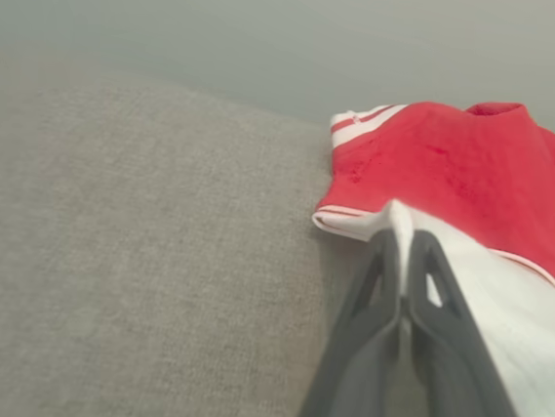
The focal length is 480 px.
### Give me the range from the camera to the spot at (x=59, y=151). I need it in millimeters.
about 218 millimeters

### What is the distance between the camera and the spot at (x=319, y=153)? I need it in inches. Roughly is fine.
about 10 inches

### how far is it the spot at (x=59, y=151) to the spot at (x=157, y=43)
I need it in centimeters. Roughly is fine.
about 37 centimeters

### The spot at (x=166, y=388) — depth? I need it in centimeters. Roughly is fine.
about 15 centimeters

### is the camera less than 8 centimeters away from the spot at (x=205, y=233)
nope

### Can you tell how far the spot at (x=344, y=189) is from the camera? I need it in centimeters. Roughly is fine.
about 21 centimeters

